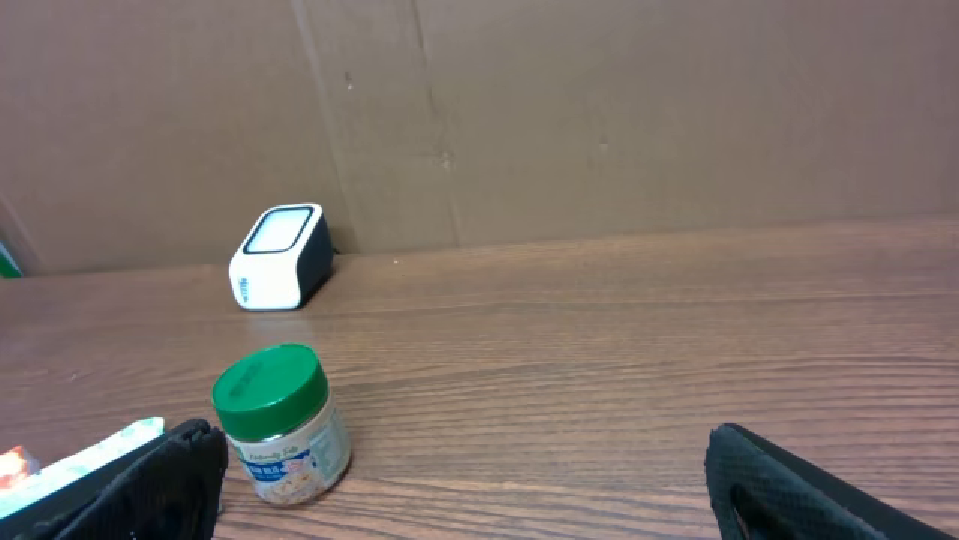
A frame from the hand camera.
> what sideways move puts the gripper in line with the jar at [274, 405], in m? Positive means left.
0.116
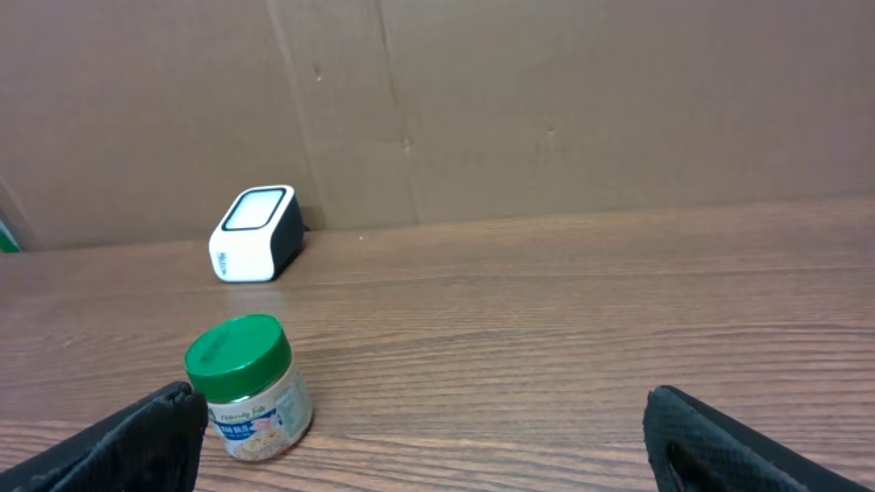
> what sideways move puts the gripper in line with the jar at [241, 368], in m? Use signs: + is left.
0.122
